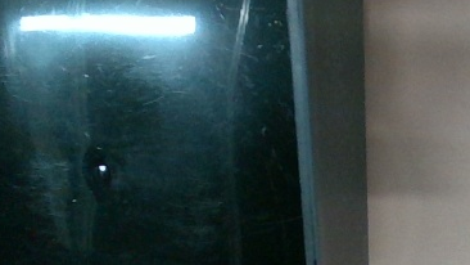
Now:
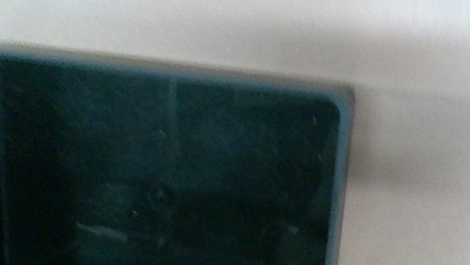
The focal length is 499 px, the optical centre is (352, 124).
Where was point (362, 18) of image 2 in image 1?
out of view
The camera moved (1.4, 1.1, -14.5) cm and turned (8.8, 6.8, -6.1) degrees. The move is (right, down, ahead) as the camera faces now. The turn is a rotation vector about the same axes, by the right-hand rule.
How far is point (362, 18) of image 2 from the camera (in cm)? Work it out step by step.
Same point in image 1: out of view, so can't triangulate
Depth by eye ≈ 36.1 cm
